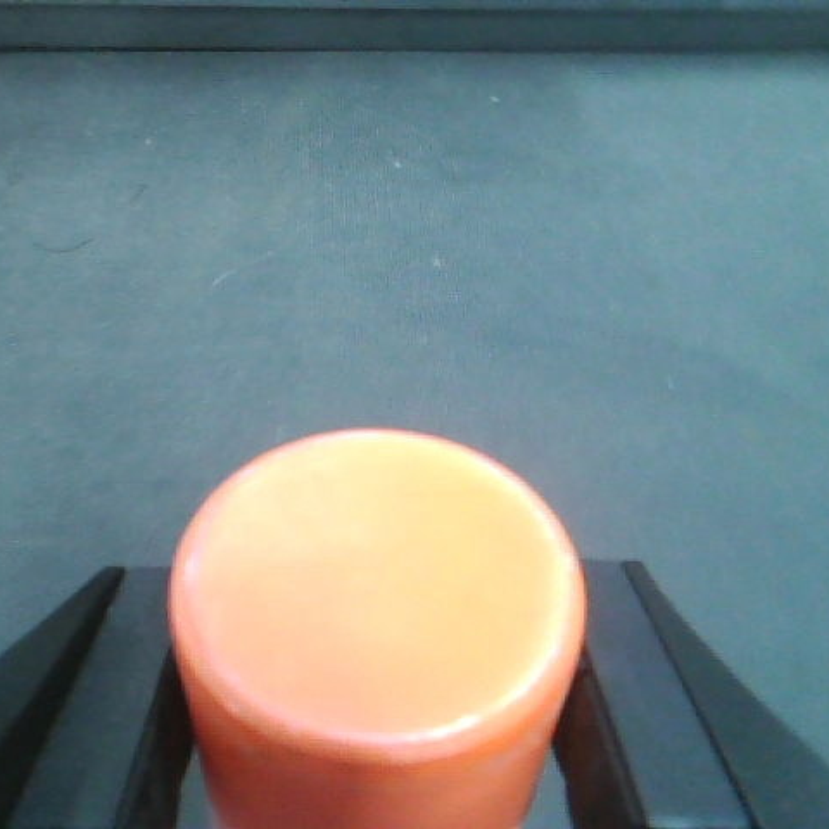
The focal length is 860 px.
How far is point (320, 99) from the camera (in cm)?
73.0
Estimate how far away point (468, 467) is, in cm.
11.1
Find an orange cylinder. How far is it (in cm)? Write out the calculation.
Location: (380, 596)
Edge pixels: (173, 629), (582, 629)
Size in the image = 582 − 173 = 409 px
Real size ≈ 4.5 cm
Depth = focal length × real size ÷ size in the image = 860 × 4.5 ÷ 409 = 9.5 cm
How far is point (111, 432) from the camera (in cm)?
49.6
